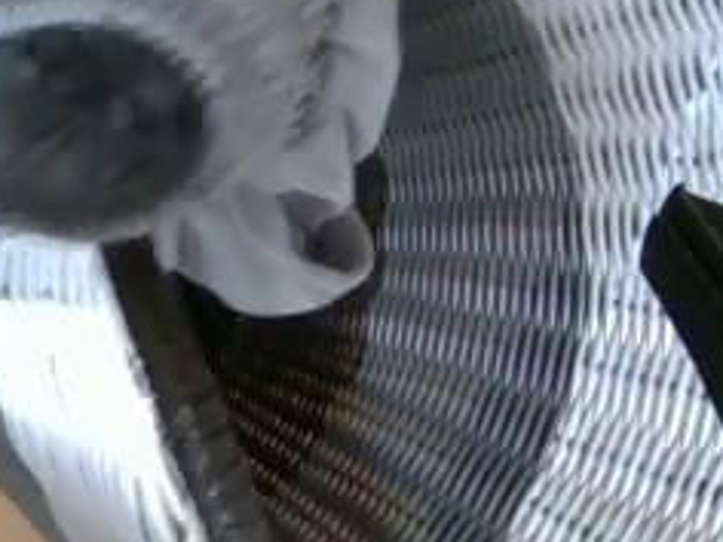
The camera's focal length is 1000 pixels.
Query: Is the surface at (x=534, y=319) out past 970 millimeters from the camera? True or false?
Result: False.
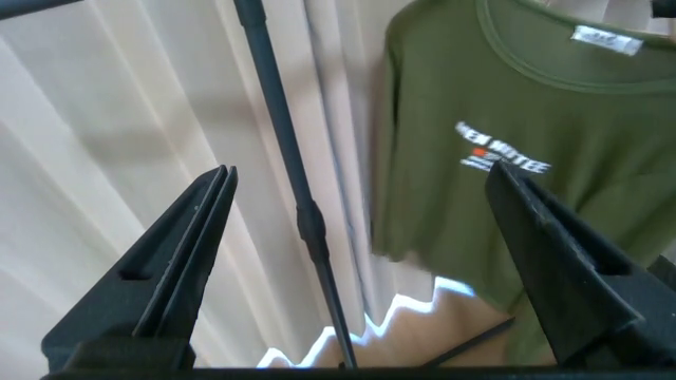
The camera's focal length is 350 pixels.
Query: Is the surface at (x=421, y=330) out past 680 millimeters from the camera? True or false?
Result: True.
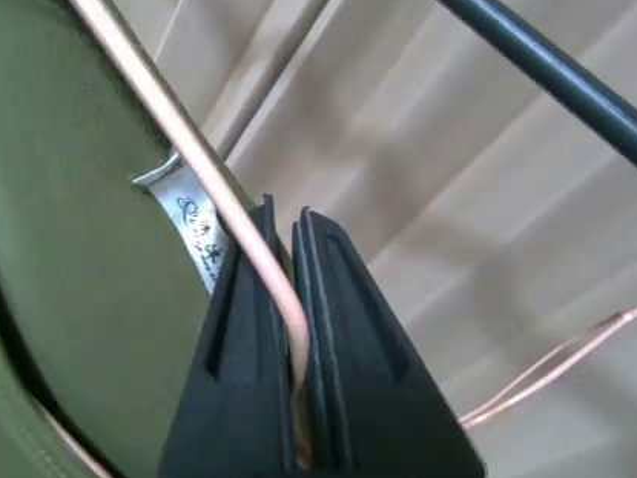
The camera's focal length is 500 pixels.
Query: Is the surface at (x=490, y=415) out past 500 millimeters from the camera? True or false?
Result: True.
